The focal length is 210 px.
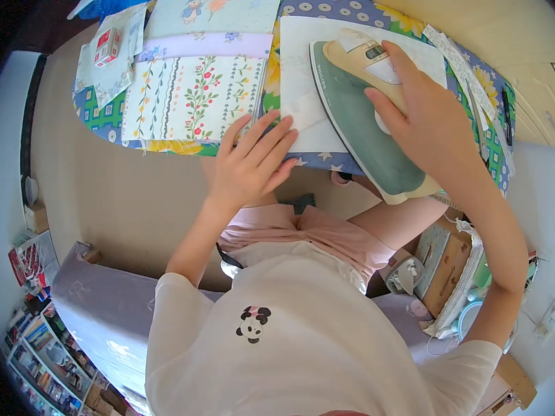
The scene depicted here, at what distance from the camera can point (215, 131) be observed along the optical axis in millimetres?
255

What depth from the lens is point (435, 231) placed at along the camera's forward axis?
2.344 ft

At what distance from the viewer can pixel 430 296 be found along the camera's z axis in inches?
26.55

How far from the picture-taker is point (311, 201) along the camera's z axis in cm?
73.4

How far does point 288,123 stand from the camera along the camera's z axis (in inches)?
9.84

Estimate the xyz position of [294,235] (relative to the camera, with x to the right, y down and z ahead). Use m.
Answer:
(0.037, 0.062, 0.475)

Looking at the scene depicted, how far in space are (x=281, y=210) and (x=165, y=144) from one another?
342 mm

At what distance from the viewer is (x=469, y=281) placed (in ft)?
1.496

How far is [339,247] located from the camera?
0.461 meters

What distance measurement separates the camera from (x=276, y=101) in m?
0.250

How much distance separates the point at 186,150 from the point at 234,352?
0.257 meters

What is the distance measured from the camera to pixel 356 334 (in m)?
0.206

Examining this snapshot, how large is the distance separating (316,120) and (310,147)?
0.122ft

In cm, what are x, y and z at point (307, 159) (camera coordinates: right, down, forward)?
(3.8, -6.4, 27.3)

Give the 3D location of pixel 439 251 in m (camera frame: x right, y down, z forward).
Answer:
(0.661, 0.179, 0.675)
